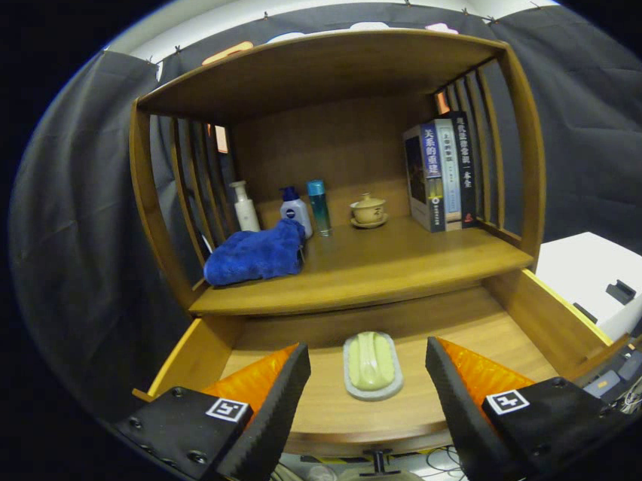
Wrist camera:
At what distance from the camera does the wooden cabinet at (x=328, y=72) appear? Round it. 33 centimeters
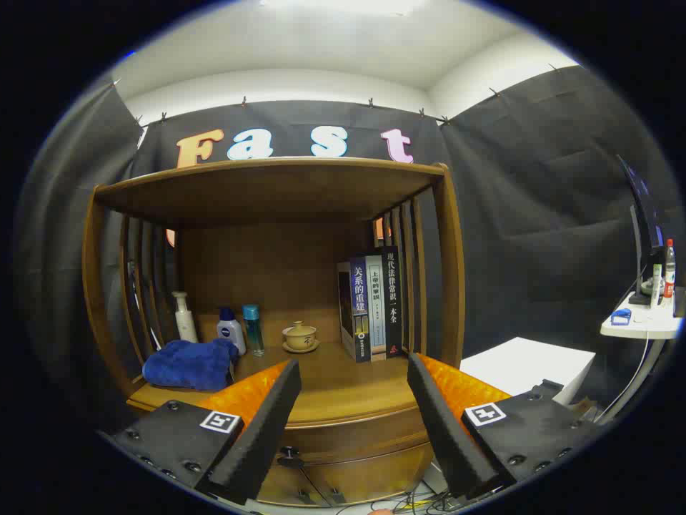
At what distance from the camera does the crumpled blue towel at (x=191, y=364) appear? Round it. 30 centimeters
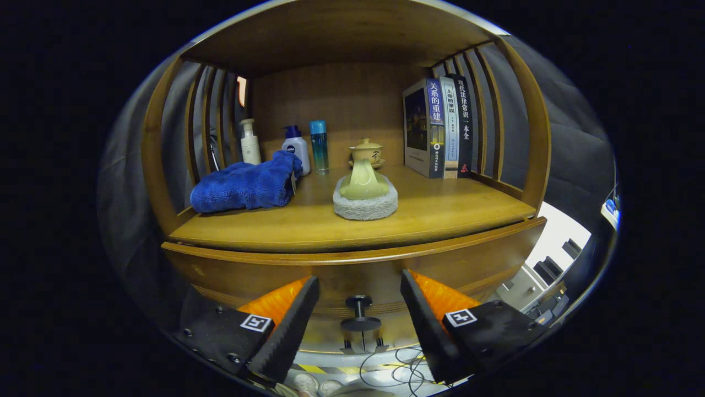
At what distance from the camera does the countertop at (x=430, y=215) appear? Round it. 19 centimeters
